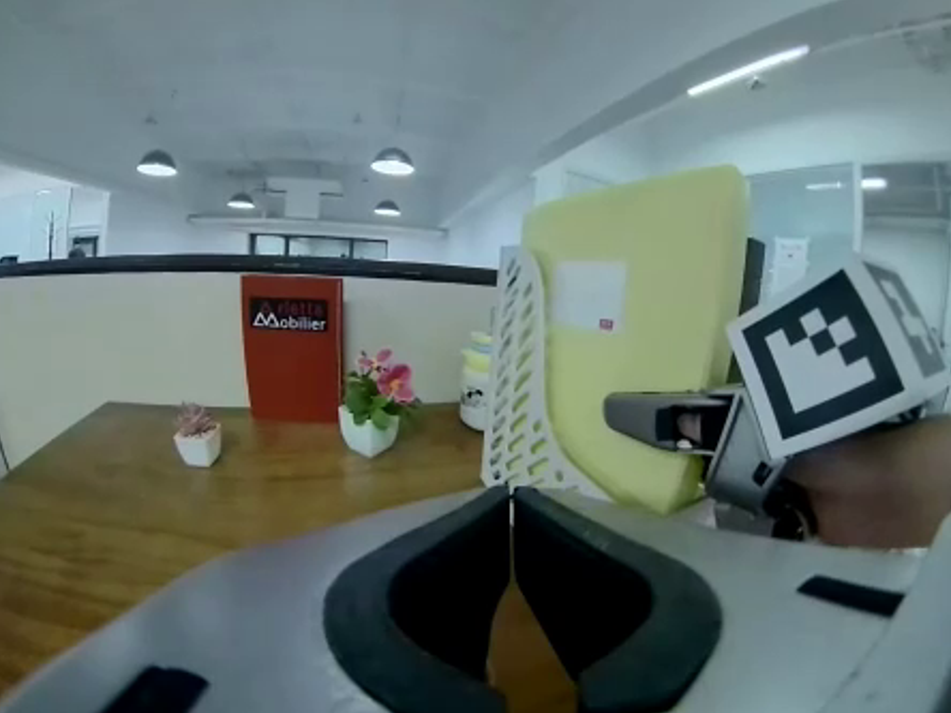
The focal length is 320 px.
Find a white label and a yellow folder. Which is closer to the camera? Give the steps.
White label: pixel (590, 298), depth ~ 26.3 cm
Yellow folder: pixel (656, 347), depth ~ 20.9 cm
Compare the depths: 20.9 < 26.3
Closer: yellow folder
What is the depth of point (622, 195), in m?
0.240
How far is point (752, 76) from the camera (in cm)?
185.0
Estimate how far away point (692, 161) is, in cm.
299.3
